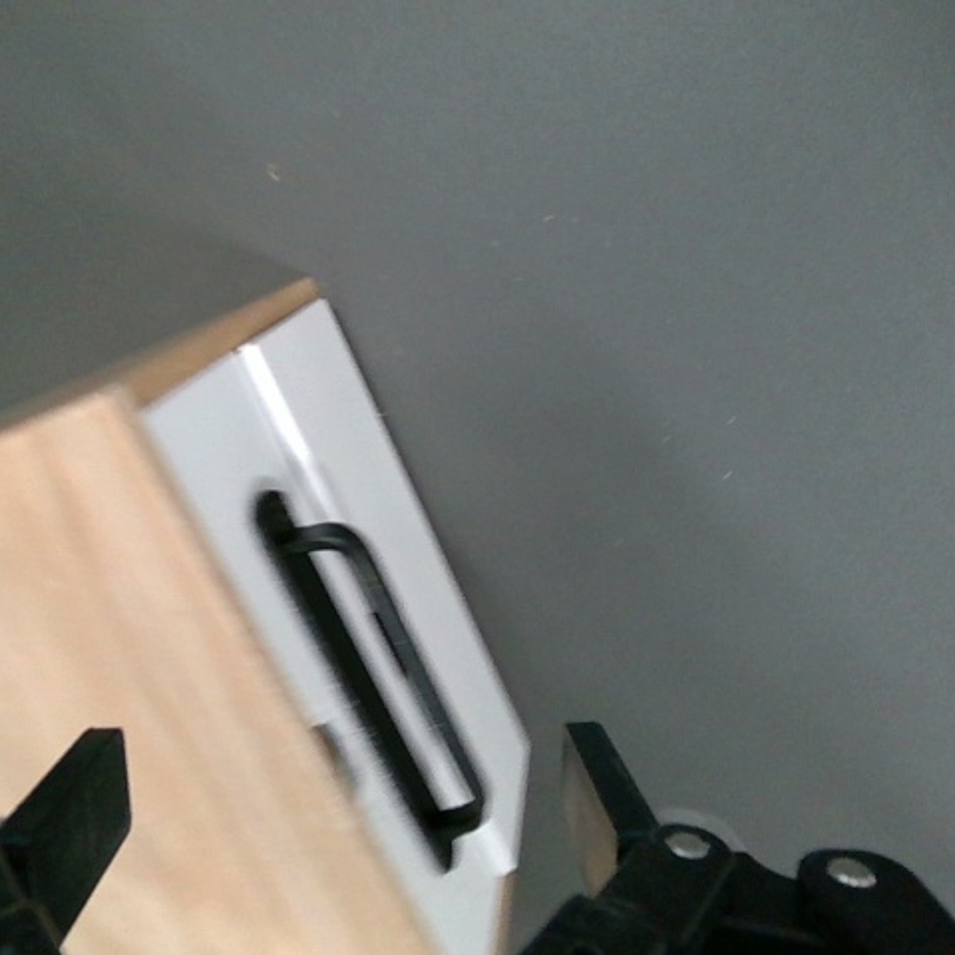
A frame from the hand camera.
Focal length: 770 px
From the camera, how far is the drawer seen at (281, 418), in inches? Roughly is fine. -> 13 in.
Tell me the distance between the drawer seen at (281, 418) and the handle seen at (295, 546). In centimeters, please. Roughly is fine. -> 6 cm.
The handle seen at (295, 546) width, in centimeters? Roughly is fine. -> 4 cm.
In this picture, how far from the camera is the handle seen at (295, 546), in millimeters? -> 312 mm.
